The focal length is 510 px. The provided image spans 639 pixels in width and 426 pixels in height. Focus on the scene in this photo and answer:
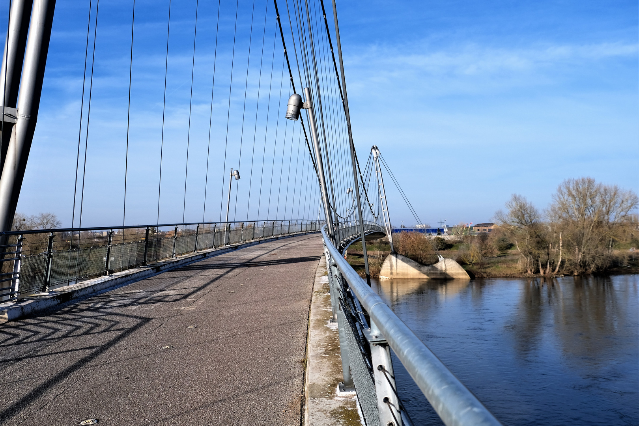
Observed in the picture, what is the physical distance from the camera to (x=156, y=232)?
1232 centimetres

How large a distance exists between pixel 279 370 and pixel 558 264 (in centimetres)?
5483

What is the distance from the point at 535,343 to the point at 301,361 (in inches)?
1072

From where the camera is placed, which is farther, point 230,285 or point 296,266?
point 296,266

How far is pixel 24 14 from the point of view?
7.32m

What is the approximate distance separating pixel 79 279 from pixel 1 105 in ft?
9.63

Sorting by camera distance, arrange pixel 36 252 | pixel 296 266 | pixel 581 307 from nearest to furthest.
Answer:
pixel 36 252 < pixel 296 266 < pixel 581 307

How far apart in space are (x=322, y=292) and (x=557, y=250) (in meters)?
53.2

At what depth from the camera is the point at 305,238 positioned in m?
28.8

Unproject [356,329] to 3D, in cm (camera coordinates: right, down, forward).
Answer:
(19, 59, 257)

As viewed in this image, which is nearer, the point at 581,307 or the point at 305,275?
the point at 305,275

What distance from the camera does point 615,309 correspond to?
3578 centimetres

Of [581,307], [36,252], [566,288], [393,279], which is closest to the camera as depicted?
[36,252]

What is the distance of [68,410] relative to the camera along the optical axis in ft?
10.3

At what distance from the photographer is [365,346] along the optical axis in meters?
2.68

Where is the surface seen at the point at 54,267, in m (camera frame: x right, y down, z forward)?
(-3.96, 0.82, 7.57)

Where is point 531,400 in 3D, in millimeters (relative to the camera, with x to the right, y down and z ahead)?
(8052, 7137, 19266)

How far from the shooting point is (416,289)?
46.2 metres

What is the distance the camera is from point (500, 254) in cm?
6400

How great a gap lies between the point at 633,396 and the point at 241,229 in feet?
59.0

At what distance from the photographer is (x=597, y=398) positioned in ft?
67.2

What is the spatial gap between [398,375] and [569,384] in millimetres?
8551

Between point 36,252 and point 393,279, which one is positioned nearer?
point 36,252
